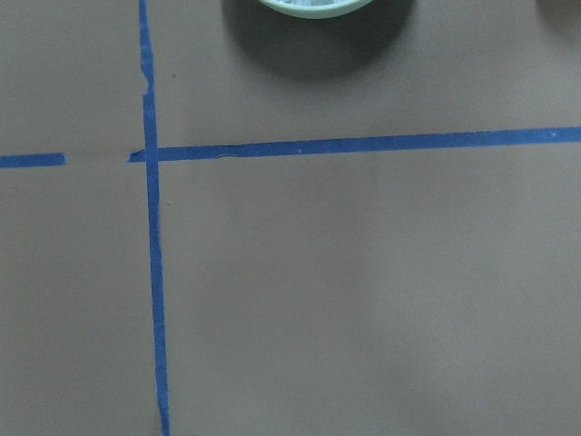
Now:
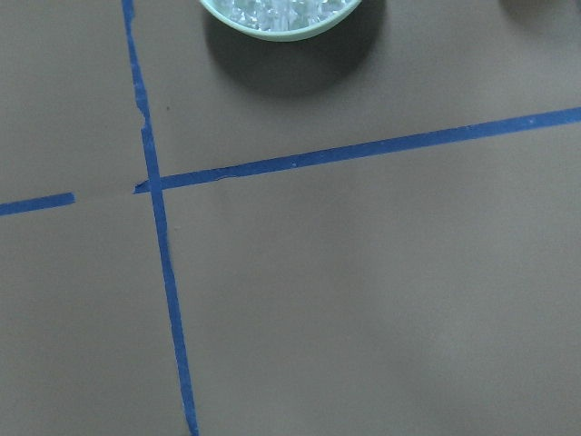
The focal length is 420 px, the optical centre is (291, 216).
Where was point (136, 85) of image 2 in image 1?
[143, 48]
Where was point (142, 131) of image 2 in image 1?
[144, 97]
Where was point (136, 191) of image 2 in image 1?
[131, 159]
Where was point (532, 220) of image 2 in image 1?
[540, 237]
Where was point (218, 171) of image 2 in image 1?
[219, 148]
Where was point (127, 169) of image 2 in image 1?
[124, 135]
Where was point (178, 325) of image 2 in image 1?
[160, 304]
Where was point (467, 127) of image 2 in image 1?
[486, 133]
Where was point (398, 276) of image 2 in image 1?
[394, 280]
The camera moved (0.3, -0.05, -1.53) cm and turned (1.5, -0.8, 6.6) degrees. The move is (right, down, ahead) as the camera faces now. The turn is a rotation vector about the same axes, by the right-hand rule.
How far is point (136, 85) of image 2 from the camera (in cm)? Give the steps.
Match in image 1: (143, 48)
Lens distortion: small
With the camera's turn undone = (143, 48) rotated by (-1.5, 0.8, -6.6) degrees = (134, 79)
Disparity in y = 79 − 85 = -6 px, too small to triangulate
Depth by eye ≈ 33.2 cm
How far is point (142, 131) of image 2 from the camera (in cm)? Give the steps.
Match in image 1: (144, 97)
Lens distortion: small
With the camera's turn undone = (144, 97) rotated by (-1.5, 0.8, -6.6) degrees = (140, 126)
Disparity in y = 126 − 131 = -5 px, too small to triangulate
Depth by eye ≈ 33.4 cm
